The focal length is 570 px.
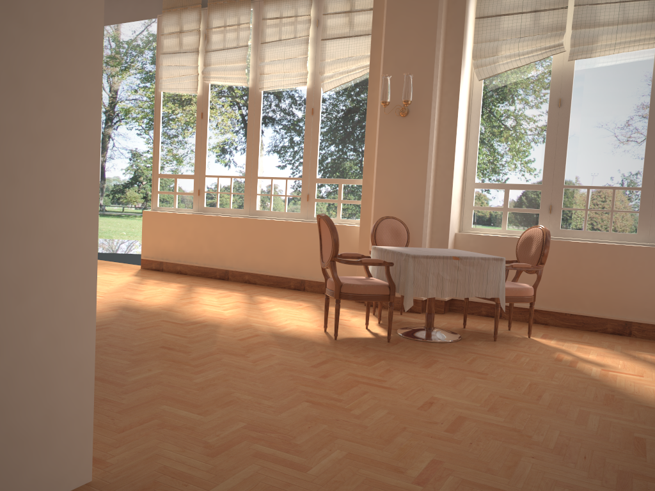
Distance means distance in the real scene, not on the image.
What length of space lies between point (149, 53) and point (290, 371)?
38.5ft

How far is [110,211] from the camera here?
519 inches

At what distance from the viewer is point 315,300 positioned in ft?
19.5

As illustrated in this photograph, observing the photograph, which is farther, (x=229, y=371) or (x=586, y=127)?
(x=586, y=127)

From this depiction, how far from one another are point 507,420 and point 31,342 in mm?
2111

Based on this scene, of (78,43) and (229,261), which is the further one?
(229,261)

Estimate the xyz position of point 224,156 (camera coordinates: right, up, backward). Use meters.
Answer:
(-1.31, 1.22, -7.24)

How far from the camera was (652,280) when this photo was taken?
4.87 meters

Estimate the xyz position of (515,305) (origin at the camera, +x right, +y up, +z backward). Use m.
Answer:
(1.79, -0.50, -5.41)

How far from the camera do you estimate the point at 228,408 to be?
2.68 m

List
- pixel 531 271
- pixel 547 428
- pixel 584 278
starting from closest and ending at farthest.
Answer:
pixel 547 428, pixel 531 271, pixel 584 278

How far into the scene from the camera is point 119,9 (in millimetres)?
8160

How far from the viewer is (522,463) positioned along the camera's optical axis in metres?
2.26

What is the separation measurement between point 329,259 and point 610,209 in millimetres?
2769

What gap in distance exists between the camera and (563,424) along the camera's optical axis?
2719 mm

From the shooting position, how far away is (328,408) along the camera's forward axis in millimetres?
2763

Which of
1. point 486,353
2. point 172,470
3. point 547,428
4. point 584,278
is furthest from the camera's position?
point 584,278

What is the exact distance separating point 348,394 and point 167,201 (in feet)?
17.9

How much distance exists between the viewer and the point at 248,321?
4709mm

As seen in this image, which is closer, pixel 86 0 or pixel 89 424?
pixel 86 0

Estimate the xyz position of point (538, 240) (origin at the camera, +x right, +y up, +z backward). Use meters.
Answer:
(1.74, 0.10, -4.67)

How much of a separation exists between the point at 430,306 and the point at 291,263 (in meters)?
2.47

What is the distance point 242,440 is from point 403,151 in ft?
12.5
